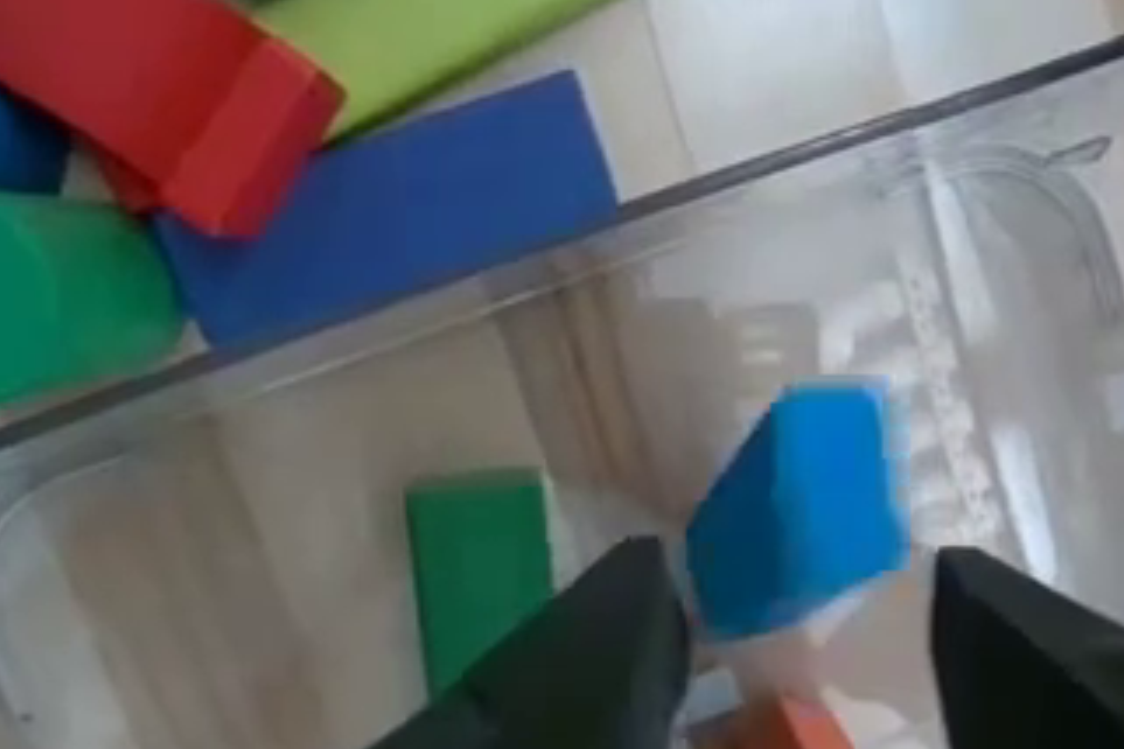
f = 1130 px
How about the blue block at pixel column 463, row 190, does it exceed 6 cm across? no
